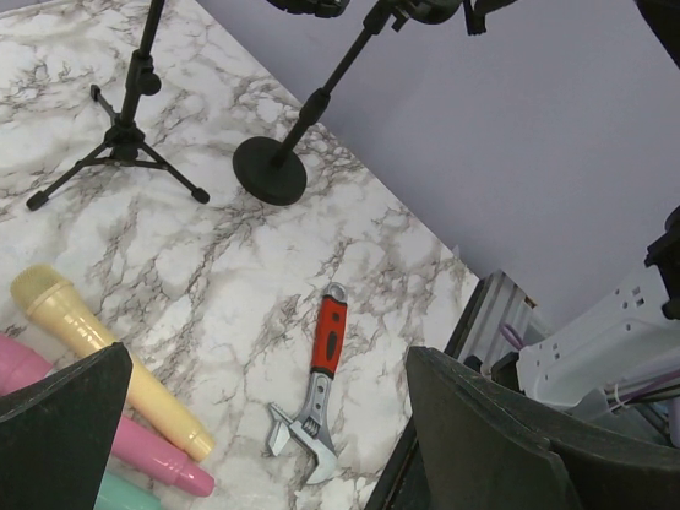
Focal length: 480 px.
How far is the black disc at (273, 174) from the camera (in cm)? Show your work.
True size ≈ 10.7 cm
Edge pixels: (237, 147), (300, 194)
Apparent size = √((300 - 237)² + (194 - 147)²) = 79 px
Distance from the camera = focal length × true size / apparent size = 480 × 10.7 / 79 = 65.0 cm
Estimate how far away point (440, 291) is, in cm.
74.1
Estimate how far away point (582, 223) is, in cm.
70.9
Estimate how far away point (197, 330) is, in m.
0.520
